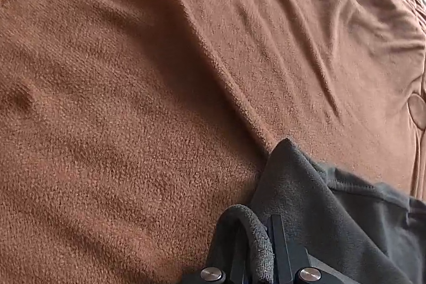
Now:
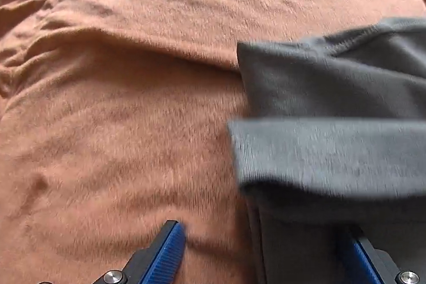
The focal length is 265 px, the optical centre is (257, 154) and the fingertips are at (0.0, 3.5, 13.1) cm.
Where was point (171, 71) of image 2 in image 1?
[211, 104]
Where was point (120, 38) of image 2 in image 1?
[191, 29]
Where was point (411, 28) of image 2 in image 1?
[394, 202]
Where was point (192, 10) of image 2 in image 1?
[259, 59]
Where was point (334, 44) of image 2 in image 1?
[337, 180]
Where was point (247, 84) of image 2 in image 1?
[267, 174]
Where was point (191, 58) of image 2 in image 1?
[236, 108]
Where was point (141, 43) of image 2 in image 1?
[207, 54]
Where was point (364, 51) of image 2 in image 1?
[352, 197]
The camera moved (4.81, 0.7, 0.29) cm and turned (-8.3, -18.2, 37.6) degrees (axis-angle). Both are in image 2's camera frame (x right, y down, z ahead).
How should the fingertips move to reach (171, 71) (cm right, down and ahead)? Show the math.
In image 1: (211, 104)
Lens distortion: significant, but it mostly cancels in the depth
With the camera's turn undone = (211, 104) rotated by (8.3, 18.2, -37.6) degrees = (256, 79)
Parallax in x = 256 - 171 = 85 px
Pixels from centre = 256 - 257 = -1 px
Depth = (focal length * move right - pixels from centre * move ahead) / parallax = (265 * 4.81 - (-1) * 0.29) / 85 = (1274.65 - (-0.29)) / 85 = 1274.94 / 85 = 15.0 cm
Right of the camera ~ -5.2 cm
Down from the camera ~ -5.0 cm
Offset = (right, down, depth) - fingertips = (-5.2, -5.0, 15.0) - (0.0, 3.5, 13.1) = (-5.2, -8.5, 1.9) cm
Would closing now pinch that exact spot? no
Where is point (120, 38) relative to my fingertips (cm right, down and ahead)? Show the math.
In image 1: (191, 29)
Lens distortion: too large to triangulate
Depth ~ 14.2 cm
Right of the camera ~ -8.8 cm
Down from the camera ~ -7.4 cm
Offset = (right, down, depth) - fingertips = (-8.8, -7.4, 14.2) - (0.0, 3.5, 13.1) = (-8.8, -10.9, 1.1) cm
Would closing now pinch that exact spot? no
